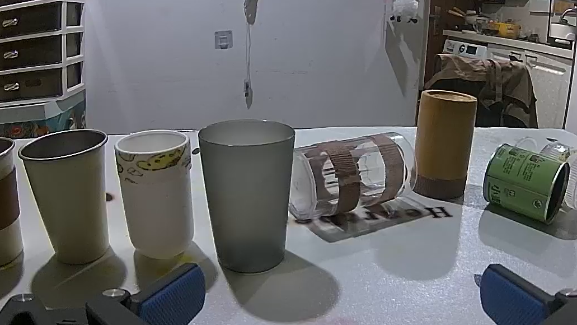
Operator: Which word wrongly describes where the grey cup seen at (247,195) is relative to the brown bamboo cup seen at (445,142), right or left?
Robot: Right
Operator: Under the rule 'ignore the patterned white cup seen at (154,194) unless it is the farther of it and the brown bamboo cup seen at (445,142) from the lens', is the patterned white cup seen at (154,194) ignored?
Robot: Yes
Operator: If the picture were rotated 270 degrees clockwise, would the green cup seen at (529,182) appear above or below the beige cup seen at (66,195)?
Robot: Above
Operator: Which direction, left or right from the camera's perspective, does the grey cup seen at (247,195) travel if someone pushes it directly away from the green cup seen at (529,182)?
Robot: Left
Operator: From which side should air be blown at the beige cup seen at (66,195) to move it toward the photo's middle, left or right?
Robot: Left
